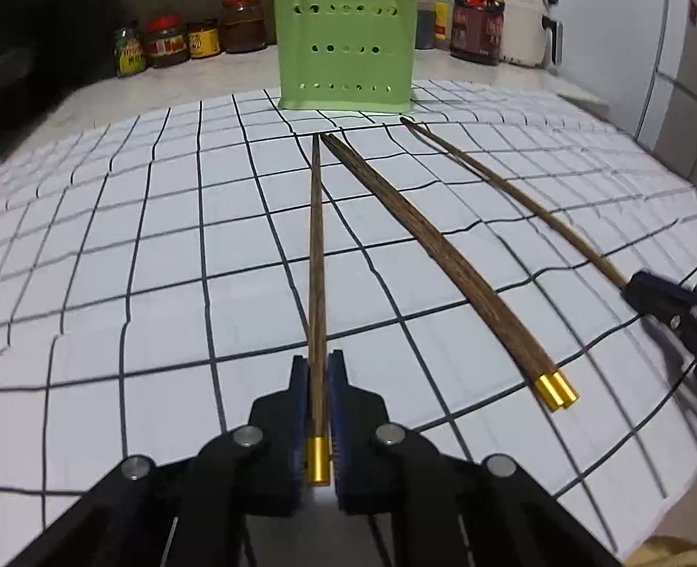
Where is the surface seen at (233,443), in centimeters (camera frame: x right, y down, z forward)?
(-2.4, 3.5, 6.9)

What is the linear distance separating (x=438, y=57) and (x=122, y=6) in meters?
0.694

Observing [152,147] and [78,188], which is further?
[152,147]

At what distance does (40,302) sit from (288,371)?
14.6 centimetres

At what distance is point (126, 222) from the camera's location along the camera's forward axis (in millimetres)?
191

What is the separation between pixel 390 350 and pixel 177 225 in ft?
0.460

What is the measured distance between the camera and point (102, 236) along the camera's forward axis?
0.595 ft

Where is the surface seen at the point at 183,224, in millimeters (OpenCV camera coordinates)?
(-95, -35, 191)

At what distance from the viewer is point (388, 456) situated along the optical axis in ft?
0.232

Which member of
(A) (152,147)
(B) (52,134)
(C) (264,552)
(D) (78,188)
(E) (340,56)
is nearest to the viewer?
(C) (264,552)

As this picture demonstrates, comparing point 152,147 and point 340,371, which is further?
point 152,147

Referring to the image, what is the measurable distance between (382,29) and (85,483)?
0.383m

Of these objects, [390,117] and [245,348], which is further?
[390,117]

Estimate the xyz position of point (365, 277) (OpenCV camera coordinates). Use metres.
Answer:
(0.008, -0.003, 0.168)

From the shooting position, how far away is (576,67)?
660 mm

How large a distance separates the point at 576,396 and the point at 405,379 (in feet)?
0.248

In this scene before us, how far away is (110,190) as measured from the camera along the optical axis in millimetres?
217

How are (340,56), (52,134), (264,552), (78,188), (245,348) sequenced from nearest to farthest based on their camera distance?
(264,552) → (245,348) → (78,188) → (340,56) → (52,134)

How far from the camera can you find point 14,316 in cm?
13.2

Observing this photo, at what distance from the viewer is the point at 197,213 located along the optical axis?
7.82 inches

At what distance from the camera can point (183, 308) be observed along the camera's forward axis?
5.83 inches

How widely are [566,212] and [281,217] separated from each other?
200 millimetres

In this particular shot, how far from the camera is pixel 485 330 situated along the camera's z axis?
0.491 ft
